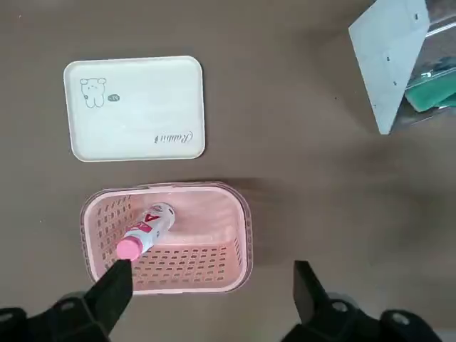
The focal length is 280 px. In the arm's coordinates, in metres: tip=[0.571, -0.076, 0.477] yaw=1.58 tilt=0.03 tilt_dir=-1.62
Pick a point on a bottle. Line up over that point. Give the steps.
Bottle: at (155, 221)
Spot straight below the gripper: (234, 170)
Gap right in the picture ≈ -0.153 m
Gap up in the picture ≈ -0.088 m
Picture right, in the arm's axes = (cos(yaw), sin(yaw)) = (cos(1.58), sin(1.58)) = (-0.009, 1.000)
Picture up, in the arm's axes = (-sin(yaw), cos(yaw)) = (-1.000, -0.009)
Move = gap right · picture right + gap up · picture up = -0.153 · (-0.009, 1.000) + (-0.088) · (-1.000, -0.009) = (0.089, -0.152) m
New position = tip + move = (0.571, -0.076) + (0.089, -0.152) = (0.660, -0.228) m
Distance to move = √(0.089² + (-0.152)²) = 0.176 m
Already lined up (within 0.02 m)? 0.176 ≥ 0.02, so no
